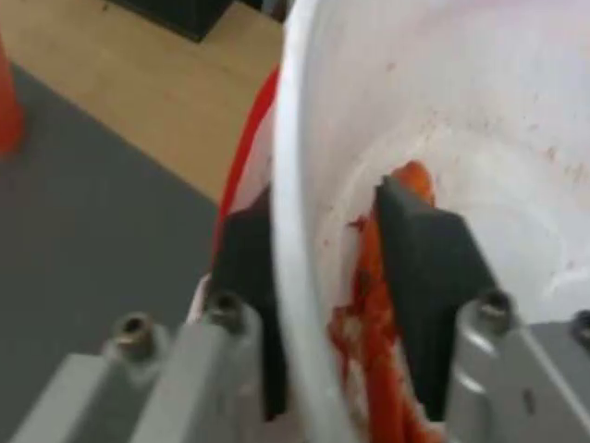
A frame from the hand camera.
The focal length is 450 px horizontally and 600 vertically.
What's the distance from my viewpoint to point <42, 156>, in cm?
around 47.3cm
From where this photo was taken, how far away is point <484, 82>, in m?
around 0.182m
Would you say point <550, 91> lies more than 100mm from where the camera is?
yes
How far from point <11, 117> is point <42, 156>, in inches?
around 1.6in
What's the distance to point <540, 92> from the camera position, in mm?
around 183mm
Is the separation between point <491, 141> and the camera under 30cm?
yes
